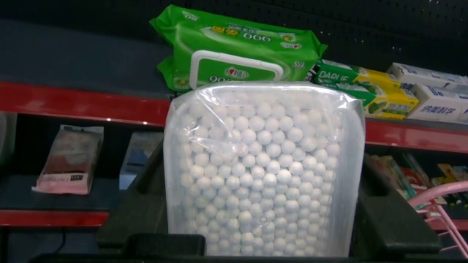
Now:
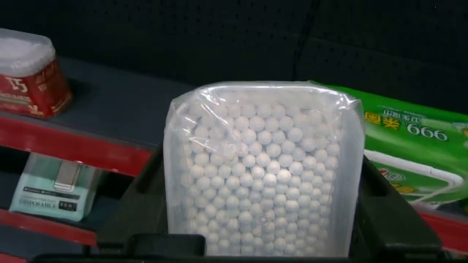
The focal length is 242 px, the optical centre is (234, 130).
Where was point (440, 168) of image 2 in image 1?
[261, 58]
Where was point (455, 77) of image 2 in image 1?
[312, 20]
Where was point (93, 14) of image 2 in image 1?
out of view
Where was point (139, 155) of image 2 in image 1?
[18, 89]
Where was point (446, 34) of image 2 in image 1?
out of view
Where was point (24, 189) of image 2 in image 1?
out of view
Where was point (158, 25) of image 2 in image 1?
out of view
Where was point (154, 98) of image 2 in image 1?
[33, 41]
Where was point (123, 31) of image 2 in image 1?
out of view
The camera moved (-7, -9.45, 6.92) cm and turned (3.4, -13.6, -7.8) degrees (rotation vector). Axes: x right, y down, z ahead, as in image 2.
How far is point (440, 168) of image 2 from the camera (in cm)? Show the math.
Match in image 1: (261, 58)
Lens distortion: small
Without the rotation = (261, 58) rotated by (-3.4, 13.6, 7.8) degrees = (330, 78)
Disparity in x = 330 - 440 = -110 px
Pixels from centre = 330 - 234 = 96 px
Depth = (focal length * move right - pixels from centre * move ahead) / disparity = (242 * (-7) - 96 * 6.92) / (-110) = (-1694 - 664.32) / (-110) = -2358.32 / (-110) = 21.4 cm
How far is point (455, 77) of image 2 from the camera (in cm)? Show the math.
Match in image 1: (312, 20)
Lens distortion: small
Without the rotation = (312, 20) rotated by (-3.4, 13.6, 7.8) degrees = (394, 41)
Disparity in x = 394 - 455 = -61 px
Pixels from centre = 394 - 234 = 160 px
Depth = (focal length * move right - pixels from centre * move ahead) / disparity = (242 * (-7) - 160 * 6.92) / (-61) = (-1694 - 1107.2) / (-61) = -2801.2 / (-61) = 45.9 cm
